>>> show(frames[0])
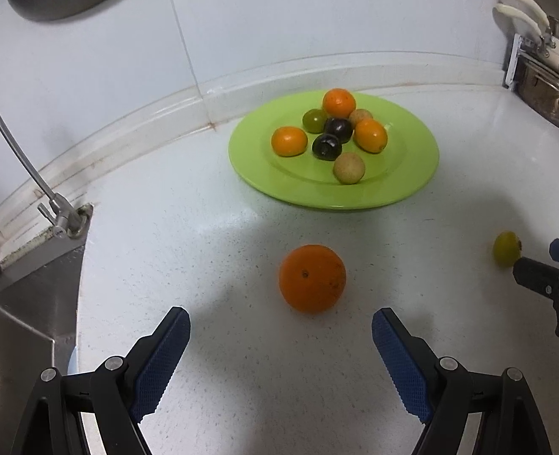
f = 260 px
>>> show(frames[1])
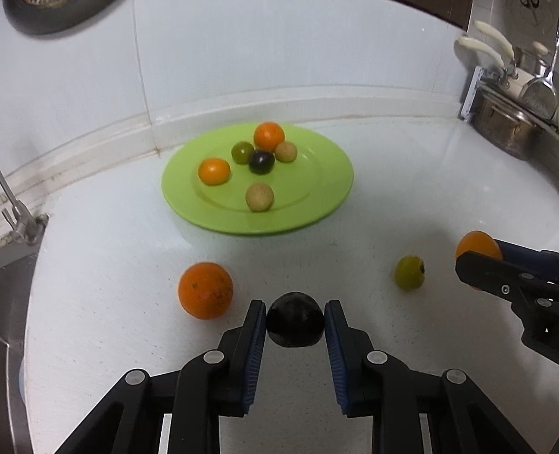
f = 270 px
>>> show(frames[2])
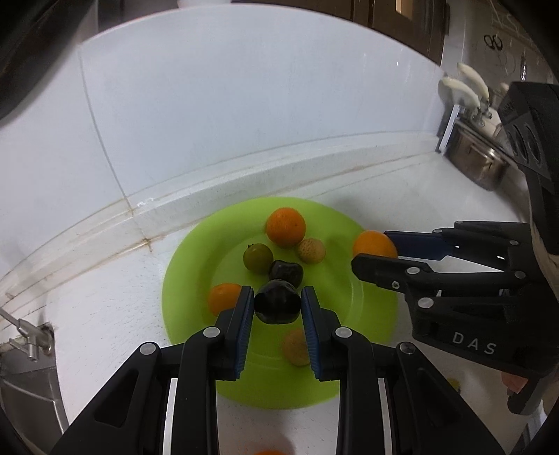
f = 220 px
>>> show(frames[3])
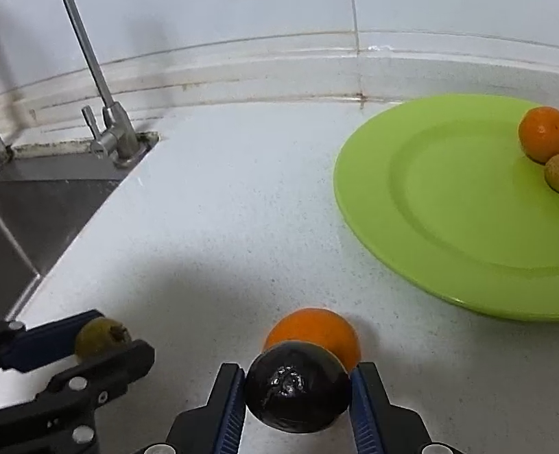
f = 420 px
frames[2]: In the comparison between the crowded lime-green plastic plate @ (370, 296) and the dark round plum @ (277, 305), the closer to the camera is the dark round plum.
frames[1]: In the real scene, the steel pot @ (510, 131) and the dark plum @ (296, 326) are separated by 65.2 centimetres, point to point.
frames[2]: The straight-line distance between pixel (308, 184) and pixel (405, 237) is 19.6 centimetres.
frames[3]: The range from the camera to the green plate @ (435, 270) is 19.2 centimetres.
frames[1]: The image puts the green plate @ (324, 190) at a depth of 27.2 centimetres.
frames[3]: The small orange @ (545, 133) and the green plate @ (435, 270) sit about 13.6 centimetres from each other.
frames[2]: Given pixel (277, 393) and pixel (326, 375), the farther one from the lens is pixel (277, 393).
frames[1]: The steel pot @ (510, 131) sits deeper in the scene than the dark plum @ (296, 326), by 29.6 centimetres.
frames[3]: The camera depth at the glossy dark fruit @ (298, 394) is 10.1 centimetres.
